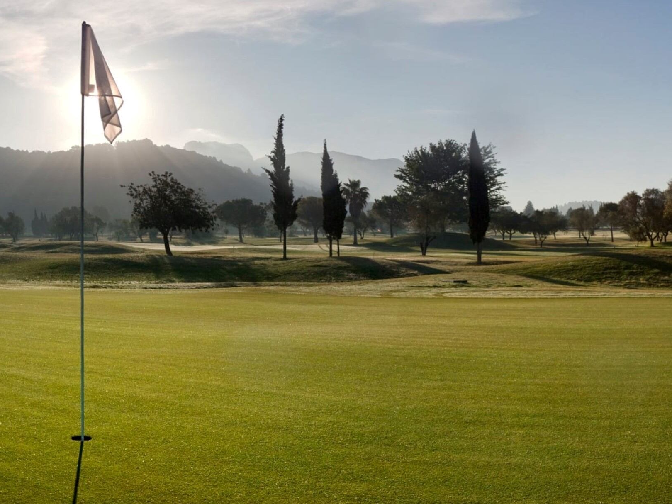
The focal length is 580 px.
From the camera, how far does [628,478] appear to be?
7.52m

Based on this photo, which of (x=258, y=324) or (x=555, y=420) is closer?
(x=555, y=420)

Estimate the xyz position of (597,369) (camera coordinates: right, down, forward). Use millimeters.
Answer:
(6104, 2747, 13314)

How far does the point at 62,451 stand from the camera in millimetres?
8566

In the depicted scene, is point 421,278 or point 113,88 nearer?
point 113,88

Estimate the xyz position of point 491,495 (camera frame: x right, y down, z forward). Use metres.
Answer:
(1.93, 3.01, 7.12)

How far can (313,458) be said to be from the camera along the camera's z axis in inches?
322

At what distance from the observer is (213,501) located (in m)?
7.08

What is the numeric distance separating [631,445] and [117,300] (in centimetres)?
2978

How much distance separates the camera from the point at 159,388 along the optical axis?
38.4 feet

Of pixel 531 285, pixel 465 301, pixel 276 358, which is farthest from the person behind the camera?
pixel 531 285

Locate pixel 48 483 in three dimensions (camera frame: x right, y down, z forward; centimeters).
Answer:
(-368, 297, 760)

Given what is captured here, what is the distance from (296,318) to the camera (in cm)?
2436

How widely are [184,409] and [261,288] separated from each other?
38.2m

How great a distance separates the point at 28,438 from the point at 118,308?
63.7 feet

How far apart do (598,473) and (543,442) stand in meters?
1.12

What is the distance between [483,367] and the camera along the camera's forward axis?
13.5 m

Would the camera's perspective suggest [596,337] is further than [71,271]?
No

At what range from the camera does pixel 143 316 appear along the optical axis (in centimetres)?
2444

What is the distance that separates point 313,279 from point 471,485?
5406cm

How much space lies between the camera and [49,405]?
10.6 metres

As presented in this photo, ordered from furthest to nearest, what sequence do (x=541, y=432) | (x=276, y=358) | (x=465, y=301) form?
(x=465, y=301)
(x=276, y=358)
(x=541, y=432)

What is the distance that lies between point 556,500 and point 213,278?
56.1m
